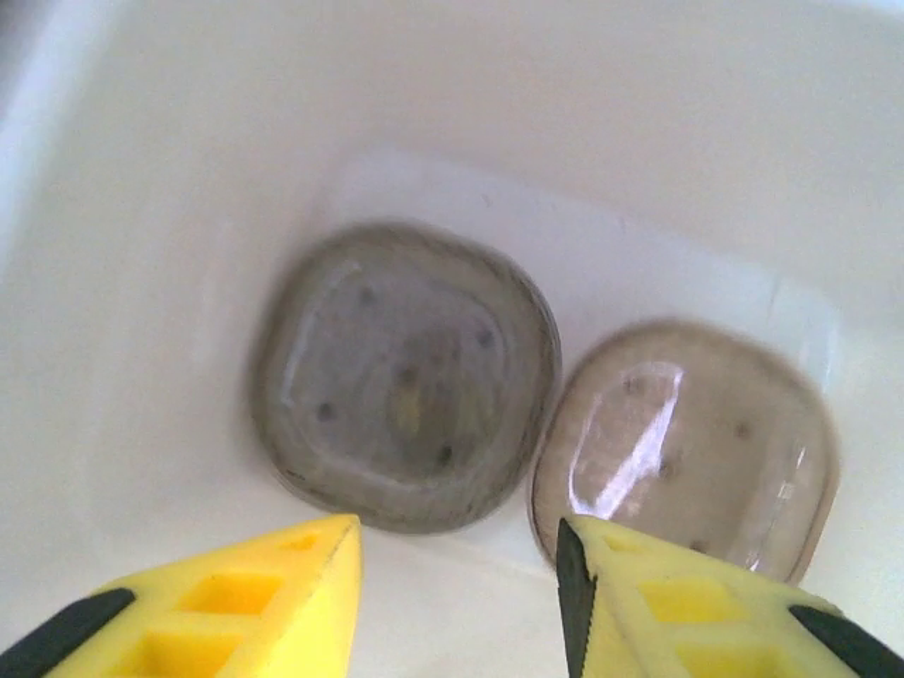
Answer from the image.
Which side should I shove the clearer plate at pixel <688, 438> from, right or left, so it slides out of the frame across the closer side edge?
left
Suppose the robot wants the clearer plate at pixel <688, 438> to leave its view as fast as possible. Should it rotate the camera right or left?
left
